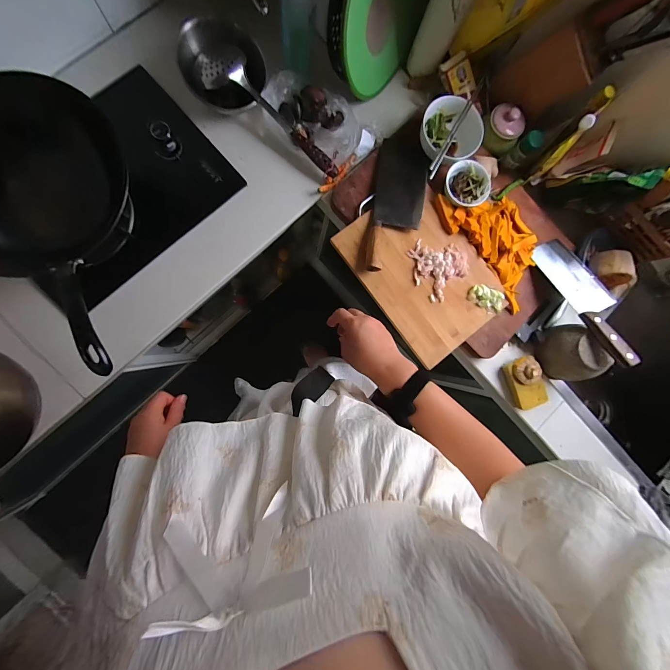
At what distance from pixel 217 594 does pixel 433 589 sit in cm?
11.9

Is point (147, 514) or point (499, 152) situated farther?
point (499, 152)

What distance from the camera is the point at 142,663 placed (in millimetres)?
154

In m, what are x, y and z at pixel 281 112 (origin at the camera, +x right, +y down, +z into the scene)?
(-0.111, -0.461, 0.640)

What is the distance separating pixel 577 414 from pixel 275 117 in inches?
36.92

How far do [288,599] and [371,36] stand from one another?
2.725 feet

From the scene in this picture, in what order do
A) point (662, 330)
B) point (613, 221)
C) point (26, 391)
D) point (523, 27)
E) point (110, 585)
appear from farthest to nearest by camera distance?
1. point (662, 330)
2. point (613, 221)
3. point (523, 27)
4. point (26, 391)
5. point (110, 585)

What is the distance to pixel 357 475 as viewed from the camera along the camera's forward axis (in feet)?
0.726

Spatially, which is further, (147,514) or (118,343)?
(118,343)

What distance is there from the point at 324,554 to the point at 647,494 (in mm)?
951

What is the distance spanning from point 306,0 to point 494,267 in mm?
590

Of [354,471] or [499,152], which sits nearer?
[354,471]

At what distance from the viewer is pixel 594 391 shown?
0.986 metres

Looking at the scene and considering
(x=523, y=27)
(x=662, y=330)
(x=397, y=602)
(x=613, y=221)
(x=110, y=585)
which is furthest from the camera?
(x=662, y=330)

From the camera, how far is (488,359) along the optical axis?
710 millimetres

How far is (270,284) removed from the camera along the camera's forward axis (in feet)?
4.292

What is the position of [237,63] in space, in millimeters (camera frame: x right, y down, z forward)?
(-181, -504, 574)

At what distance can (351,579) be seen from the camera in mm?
166

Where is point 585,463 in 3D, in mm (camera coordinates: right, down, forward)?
(218, 112, 267)

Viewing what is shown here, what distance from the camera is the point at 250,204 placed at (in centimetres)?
65.5

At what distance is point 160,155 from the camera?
610 millimetres

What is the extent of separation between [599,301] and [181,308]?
34.54 inches

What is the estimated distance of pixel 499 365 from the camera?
0.706 metres
